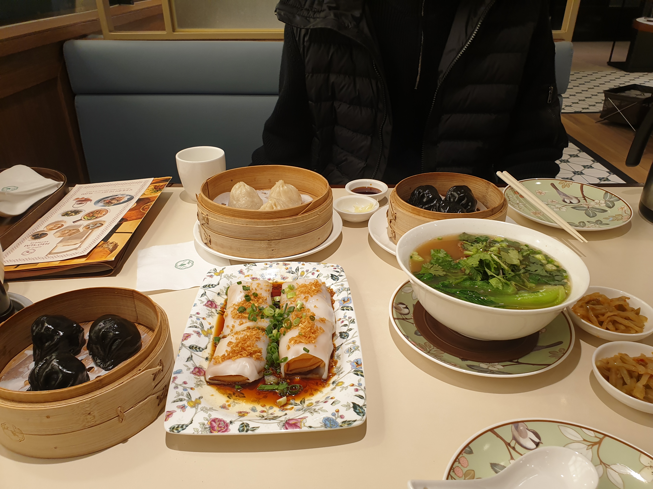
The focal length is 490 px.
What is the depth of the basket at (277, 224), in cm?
75.0
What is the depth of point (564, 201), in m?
0.816
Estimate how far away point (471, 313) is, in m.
0.505
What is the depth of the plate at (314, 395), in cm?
53.4
